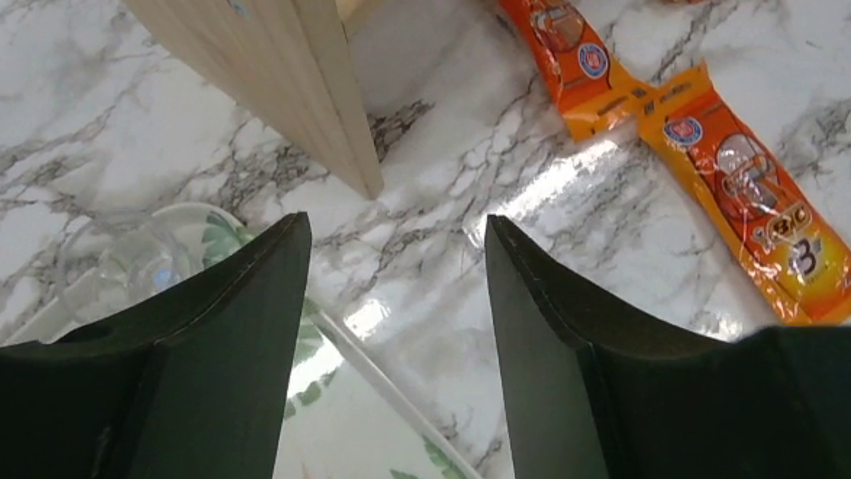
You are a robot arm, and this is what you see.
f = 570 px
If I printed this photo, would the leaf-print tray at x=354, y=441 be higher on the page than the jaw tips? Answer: no
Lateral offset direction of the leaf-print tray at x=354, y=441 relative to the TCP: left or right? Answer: left
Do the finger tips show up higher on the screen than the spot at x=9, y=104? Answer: no
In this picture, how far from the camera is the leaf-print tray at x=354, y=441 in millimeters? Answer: around 338 mm
